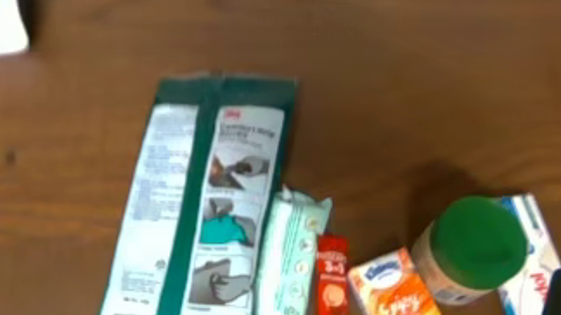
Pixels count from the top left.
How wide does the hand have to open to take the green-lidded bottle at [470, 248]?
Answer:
about 3.3 in
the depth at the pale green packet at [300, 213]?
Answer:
about 18.9 in
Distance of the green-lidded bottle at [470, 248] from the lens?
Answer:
about 16.0 in
